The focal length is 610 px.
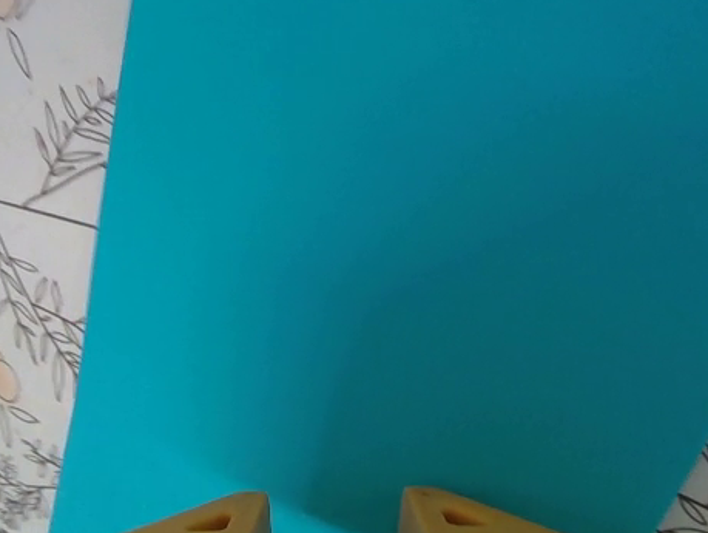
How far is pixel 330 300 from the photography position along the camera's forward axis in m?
0.092

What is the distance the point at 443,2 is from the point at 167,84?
0.145 ft

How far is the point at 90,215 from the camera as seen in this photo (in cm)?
11.1

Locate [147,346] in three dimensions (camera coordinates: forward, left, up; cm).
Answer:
(10.6, 3.7, -1.4)

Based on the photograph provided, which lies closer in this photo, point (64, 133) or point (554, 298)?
point (554, 298)

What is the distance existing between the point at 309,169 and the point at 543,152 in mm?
33

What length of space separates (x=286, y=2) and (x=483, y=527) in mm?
76

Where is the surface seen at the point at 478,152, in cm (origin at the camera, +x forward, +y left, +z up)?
(8.1, -1.6, 1.5)

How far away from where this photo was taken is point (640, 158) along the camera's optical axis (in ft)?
0.242

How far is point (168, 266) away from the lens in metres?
0.101

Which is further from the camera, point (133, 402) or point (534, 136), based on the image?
point (133, 402)

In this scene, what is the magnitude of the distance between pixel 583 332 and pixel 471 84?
35mm

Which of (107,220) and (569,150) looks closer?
(569,150)

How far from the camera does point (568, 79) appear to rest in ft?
0.248

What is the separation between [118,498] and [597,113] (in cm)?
10.7

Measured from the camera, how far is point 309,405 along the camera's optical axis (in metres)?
0.095

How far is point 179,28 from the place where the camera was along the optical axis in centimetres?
9.4

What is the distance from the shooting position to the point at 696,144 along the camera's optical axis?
0.071 meters

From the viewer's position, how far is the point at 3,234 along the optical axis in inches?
4.77

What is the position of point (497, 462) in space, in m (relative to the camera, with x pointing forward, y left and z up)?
(0.085, -0.020, -0.028)

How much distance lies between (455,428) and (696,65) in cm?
5.4
